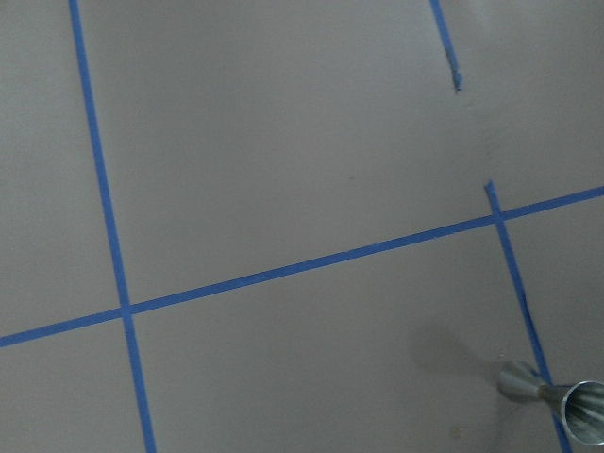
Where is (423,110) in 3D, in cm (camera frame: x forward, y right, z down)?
(49.5, 13.6, -13.3)

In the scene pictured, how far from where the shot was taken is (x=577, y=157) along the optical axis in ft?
1.617

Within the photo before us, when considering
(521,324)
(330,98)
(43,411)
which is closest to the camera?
(43,411)

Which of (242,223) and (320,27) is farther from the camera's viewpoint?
(320,27)

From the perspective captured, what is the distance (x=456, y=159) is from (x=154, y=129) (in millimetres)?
329

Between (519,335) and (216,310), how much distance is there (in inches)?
11.94

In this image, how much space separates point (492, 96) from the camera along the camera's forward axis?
0.502 meters

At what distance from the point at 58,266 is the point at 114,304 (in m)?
0.067

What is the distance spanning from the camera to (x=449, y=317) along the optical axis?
1.446 feet

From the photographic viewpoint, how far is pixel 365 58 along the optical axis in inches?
19.94

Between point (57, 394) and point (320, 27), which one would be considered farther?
point (320, 27)

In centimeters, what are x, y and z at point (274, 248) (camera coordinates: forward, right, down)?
(44.5, -2.9, 2.0)

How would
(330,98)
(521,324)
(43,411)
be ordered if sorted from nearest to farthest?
(43,411) < (521,324) < (330,98)

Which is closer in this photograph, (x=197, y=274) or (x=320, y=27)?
(x=197, y=274)

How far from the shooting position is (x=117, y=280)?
1.402ft

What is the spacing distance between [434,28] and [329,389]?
1.394ft

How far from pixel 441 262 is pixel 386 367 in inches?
4.75

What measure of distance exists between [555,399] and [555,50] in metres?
0.391

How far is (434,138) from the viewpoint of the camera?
19.19 inches

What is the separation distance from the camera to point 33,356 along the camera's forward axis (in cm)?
40.6

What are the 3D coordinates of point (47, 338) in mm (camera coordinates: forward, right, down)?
(410, -239, 103)

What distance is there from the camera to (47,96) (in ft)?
1.535

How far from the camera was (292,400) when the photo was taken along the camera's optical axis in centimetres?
41.1
